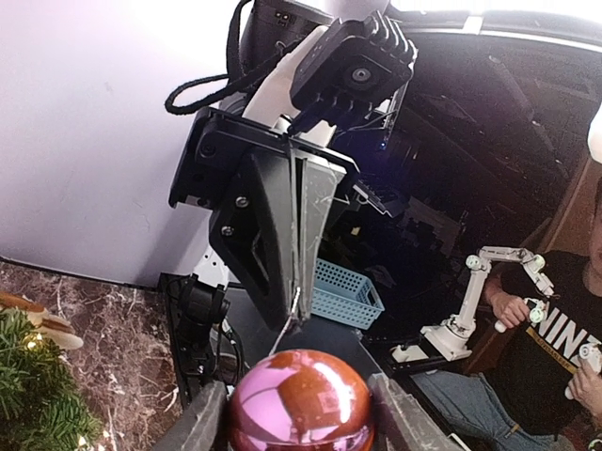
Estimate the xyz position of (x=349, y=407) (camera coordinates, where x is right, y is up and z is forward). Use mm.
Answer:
(15, -49, 78)

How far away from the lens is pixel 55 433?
0.641 feet

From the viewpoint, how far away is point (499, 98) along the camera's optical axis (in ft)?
8.88

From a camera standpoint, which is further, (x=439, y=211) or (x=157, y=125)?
(x=439, y=211)

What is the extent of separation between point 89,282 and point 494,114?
3649mm

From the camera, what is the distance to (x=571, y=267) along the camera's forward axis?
693mm

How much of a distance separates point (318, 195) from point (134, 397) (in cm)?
45.4

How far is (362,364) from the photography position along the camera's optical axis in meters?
0.73

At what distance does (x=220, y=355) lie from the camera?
57.9cm

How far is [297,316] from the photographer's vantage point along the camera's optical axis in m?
0.12

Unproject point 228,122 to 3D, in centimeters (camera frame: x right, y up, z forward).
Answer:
(-3.2, 5.1, 15.1)

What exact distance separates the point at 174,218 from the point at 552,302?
106.2 centimetres

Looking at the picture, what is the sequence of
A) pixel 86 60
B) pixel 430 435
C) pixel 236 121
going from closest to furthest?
pixel 430 435 → pixel 236 121 → pixel 86 60

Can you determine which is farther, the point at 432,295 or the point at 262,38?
the point at 432,295

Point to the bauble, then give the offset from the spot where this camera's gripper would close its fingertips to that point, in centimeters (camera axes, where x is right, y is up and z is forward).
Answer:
[299, 399], offset (-0.1, 0.9, -1.6)

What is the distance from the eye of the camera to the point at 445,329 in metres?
0.91

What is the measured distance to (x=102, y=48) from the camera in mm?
474

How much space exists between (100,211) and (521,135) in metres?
3.56
